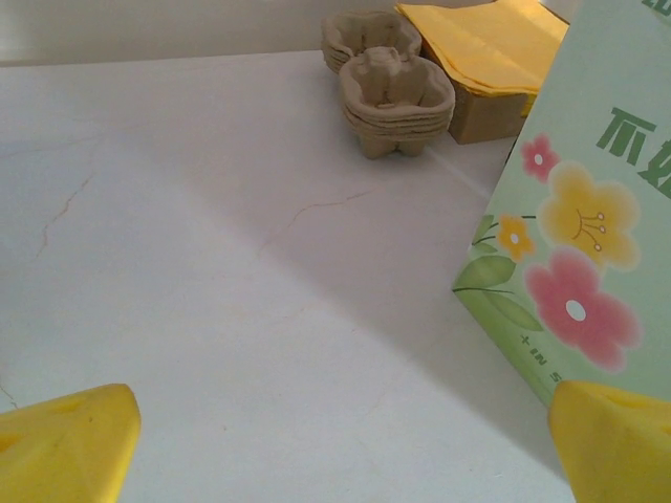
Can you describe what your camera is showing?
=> A white surface with fine cracks or veins holds stacked brown molded-pulp trays, a brown box with yellow cloth-like sheets on it, and a light green box with flowers printed on it, with yellow gripper fingers at the bottom edges.
What distance separates the desk near [210, 261] from the camera, in millimetres? Format: JSON
=> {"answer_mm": 340}
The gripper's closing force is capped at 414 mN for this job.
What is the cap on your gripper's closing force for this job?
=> My gripper's closing force is capped at 414 mN.
For this image, determine the depth of the spot at [146, 320]. I need it in millimetres. Format: JSON
=> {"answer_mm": 305}
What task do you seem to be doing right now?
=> The task isn't clear, as my yellow gripper is open over a bare patch of the white surface and holds nothing.
What's the extra depth of the spot at [372, 97] beyond the spot at [257, 322], in millimetres? Format: JSON
=> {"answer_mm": 124}
